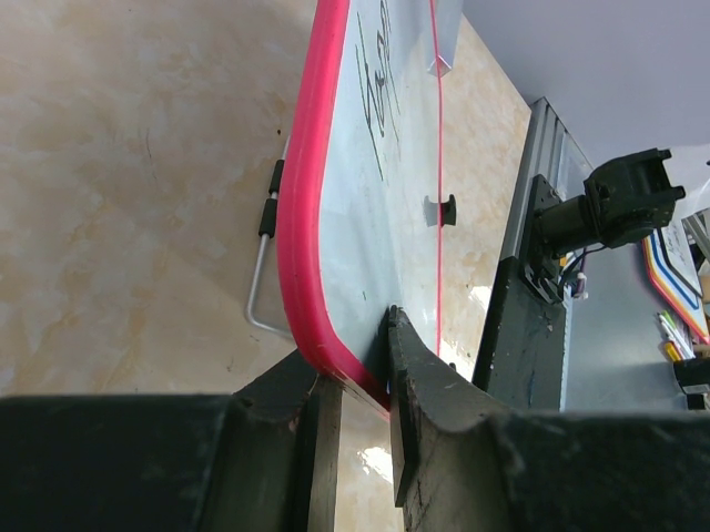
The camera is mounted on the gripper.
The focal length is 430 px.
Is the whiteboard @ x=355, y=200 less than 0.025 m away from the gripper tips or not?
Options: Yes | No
No
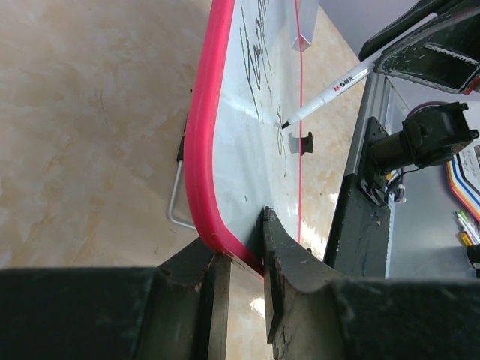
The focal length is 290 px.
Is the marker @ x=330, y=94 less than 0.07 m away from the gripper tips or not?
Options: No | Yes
No
